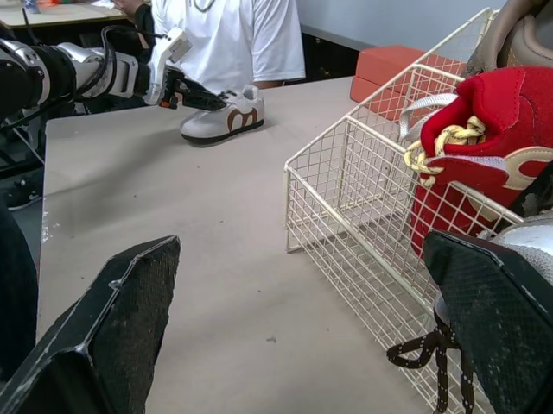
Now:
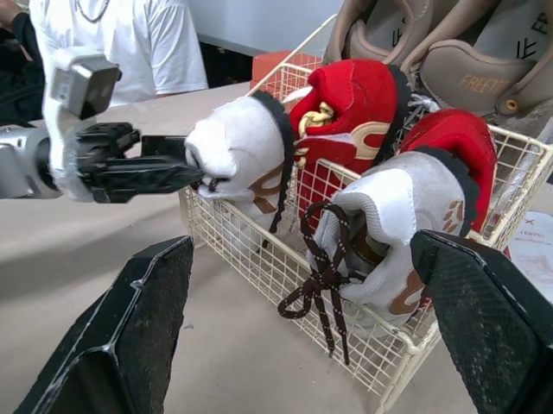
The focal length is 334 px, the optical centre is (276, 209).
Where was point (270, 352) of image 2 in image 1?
[360, 385]
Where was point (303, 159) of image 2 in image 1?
[433, 178]
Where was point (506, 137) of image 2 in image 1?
out of view
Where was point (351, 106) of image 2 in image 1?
[513, 125]
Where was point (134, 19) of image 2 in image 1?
[240, 6]
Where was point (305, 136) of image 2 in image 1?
[442, 154]
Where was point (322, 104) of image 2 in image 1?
[472, 119]
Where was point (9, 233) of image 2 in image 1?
[117, 211]
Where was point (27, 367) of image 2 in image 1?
hidden
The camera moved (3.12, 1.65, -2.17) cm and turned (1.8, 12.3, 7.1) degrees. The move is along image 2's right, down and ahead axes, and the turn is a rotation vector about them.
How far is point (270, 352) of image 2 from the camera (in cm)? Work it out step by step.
Match in image 1: (360, 385)
Lens distortion: small
Corrected for the turn = (360, 385) rotated by (-1.8, -12.3, -7.1) degrees = (309, 385)
Shift in x = 309 − 270 = 39 px
Pixels from centre = 309 − 276 = 33 px
Depth = (focal length × move right − pixels from centre × move ahead) ÷ shift = (334 × 3.12 − 33 × (-2.17)) ÷ 39 = (1042.08 − (-71.61)) ÷ 39 = 1113.69 ÷ 39 = 28.6 cm
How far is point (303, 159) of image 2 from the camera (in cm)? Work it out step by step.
Match in image 1: (433, 178)
Lens distortion: small
Corrected for the turn = (433, 178) rotated by (-1.8, -12.3, -7.1) degrees = (348, 177)
Shift in x = 348 − 303 = 45 px
Pixels from centre = 348 − 276 = 72 px
Depth = (focal length × move right − pixels from centre × move ahead) ÷ shift = (334 × 3.12 − 72 × (-2.17)) ÷ 45 = (1042.08 − (-156.24)) ÷ 45 = 1198.32 ÷ 45 = 26.6 cm
